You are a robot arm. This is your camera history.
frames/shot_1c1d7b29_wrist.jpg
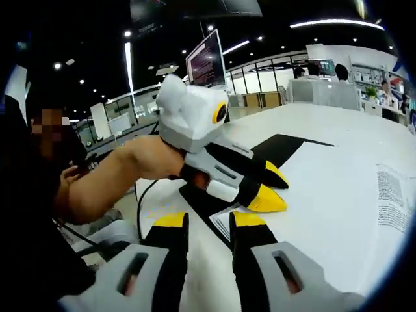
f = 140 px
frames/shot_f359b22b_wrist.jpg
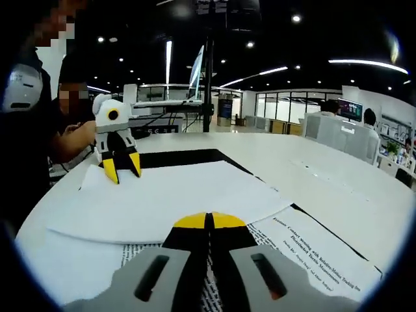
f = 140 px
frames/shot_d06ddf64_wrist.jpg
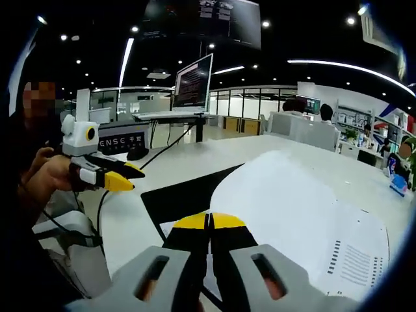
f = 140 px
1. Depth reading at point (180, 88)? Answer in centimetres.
roughly 66.1 cm
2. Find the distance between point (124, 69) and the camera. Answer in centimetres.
roughly 332.3 cm
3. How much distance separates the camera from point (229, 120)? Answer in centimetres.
roughly 575.4 cm
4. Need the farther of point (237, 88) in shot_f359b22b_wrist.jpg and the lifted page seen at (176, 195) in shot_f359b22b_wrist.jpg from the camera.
point (237, 88) in shot_f359b22b_wrist.jpg
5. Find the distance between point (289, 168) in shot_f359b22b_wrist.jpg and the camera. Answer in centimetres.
roughly 28.4 cm
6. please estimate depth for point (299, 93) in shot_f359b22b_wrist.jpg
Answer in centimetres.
roughly 439.6 cm
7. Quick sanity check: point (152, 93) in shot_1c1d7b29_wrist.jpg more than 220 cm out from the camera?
yes
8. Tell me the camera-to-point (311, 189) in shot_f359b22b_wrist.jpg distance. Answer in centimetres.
roughly 18.9 cm
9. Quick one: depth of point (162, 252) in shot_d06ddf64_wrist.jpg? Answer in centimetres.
roughly 5.2 cm
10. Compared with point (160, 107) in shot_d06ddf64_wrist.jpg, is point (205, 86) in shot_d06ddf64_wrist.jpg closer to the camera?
yes
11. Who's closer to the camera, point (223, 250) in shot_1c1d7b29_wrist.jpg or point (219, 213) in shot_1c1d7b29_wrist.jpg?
point (223, 250) in shot_1c1d7b29_wrist.jpg
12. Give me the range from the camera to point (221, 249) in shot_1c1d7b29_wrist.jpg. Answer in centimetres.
roughly 11.7 cm
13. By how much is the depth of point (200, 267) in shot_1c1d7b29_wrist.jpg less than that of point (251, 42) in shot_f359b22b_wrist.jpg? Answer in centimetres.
237.3 cm
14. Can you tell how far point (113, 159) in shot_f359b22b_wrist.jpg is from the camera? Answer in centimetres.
roughly 20.0 cm
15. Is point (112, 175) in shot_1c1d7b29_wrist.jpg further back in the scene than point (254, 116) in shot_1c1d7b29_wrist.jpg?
no
